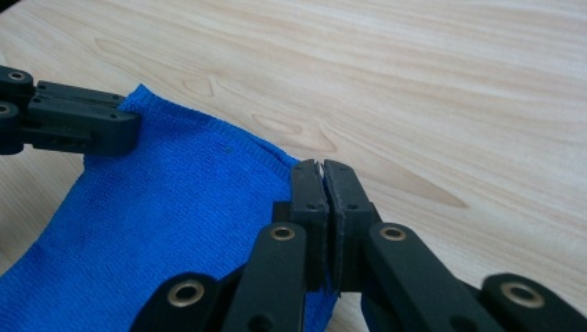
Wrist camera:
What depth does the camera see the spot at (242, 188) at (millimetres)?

131 mm

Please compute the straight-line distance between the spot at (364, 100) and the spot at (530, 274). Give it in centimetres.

12.1 cm

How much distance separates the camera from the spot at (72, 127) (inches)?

4.9 in

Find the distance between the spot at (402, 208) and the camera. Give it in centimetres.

15.1 cm

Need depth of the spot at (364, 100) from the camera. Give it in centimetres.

19.0 cm

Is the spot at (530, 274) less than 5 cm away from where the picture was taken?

no

